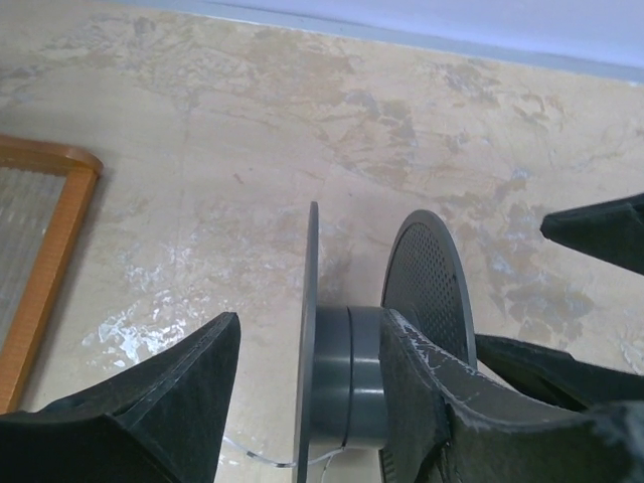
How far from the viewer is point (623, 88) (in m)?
0.474

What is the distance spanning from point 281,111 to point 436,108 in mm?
160

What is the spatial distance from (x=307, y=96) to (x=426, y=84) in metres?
0.128

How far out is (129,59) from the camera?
442 millimetres

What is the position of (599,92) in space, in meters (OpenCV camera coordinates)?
(0.308, -0.166, 0.469)

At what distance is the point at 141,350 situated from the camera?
0.347 m

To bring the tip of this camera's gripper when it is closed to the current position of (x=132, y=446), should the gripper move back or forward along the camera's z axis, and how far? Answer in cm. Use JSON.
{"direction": "back", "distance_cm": 8.3}

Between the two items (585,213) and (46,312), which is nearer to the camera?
(585,213)

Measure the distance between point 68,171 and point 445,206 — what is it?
1.116 feet

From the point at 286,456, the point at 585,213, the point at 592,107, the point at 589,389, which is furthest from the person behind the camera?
the point at 592,107

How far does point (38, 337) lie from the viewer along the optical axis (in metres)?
0.329

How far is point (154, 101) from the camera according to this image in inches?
16.82

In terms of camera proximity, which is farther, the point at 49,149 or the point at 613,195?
the point at 613,195

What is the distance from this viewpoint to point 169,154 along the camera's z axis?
0.408 meters

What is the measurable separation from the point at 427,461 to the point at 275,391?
283 millimetres

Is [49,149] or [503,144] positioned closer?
[49,149]

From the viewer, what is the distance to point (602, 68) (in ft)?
1.579

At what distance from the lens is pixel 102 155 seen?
1.324ft

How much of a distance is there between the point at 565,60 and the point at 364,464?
0.474 m

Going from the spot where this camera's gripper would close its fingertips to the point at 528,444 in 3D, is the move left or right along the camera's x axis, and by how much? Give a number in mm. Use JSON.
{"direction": "right", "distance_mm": 26}

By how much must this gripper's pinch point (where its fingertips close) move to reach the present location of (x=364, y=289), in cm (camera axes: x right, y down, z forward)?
(4.1, 1.5, 22.8)

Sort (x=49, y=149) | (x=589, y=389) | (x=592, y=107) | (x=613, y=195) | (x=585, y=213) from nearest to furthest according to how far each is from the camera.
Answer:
(x=589, y=389), (x=585, y=213), (x=49, y=149), (x=613, y=195), (x=592, y=107)

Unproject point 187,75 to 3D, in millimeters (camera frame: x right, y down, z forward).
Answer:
(-136, -167, 440)

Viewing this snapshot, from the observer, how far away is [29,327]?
0.324m

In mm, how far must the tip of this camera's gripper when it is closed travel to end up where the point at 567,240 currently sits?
127

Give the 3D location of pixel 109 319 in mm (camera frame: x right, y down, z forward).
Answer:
(-173, 63, 353)
